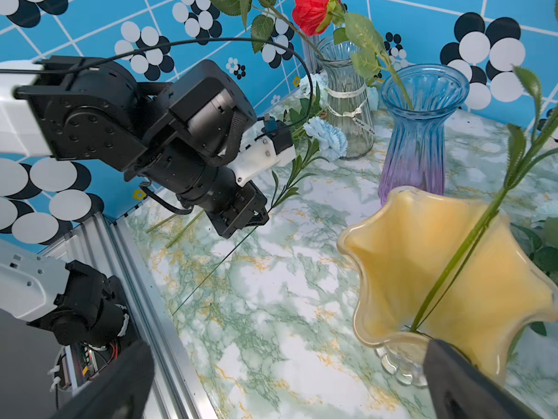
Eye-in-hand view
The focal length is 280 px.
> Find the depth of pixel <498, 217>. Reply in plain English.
I'd estimate 0.229 m.
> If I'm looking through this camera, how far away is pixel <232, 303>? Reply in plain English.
Roughly 0.478 m.
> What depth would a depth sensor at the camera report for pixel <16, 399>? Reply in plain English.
It's roughly 0.476 m from the lens.
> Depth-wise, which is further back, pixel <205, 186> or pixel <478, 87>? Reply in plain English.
The farther one is pixel <478, 87>.
